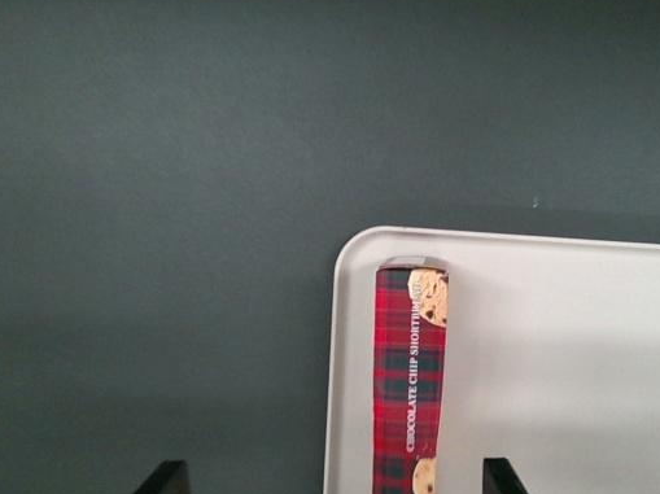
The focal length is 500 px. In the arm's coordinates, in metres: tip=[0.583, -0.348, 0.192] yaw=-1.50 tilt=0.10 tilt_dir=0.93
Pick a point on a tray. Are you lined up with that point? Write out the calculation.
Tray: pixel (615, 367)
Going straight down, the gripper lands at: (370, 351)
Error right in the picture ≈ 0.162 m
Error up in the picture ≈ -0.010 m
Picture right, in the arm's axes = (cos(yaw), sin(yaw)) = (cos(-1.50), sin(-1.50)) = (0.071, -0.997)
Picture up, in the arm's axes = (-sin(yaw), cos(yaw)) = (0.997, 0.071)
Move = error right * picture right + error up * picture up = 0.162 * (0.071, -0.997) + (-0.010) * (0.997, 0.071) = (0.002, -0.162) m
Goal = tip + move = (0.583, -0.348) + (0.002, -0.162) = (0.585, -0.510) m
Distance to move = sqrt(0.002^2 + (-0.162)^2) = 0.162 m
Lined up (within 0.02 m)? 0.162 >= 0.02, so no
